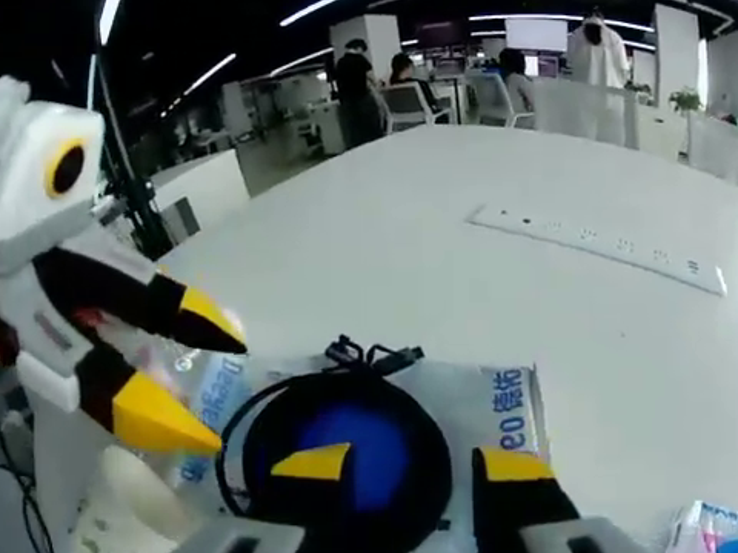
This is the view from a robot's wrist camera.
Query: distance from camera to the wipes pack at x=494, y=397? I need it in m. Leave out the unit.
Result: 0.15
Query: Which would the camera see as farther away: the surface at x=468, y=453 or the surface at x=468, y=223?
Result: surface at x=468, y=223
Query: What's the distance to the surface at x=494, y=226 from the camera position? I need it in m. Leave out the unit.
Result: 0.33
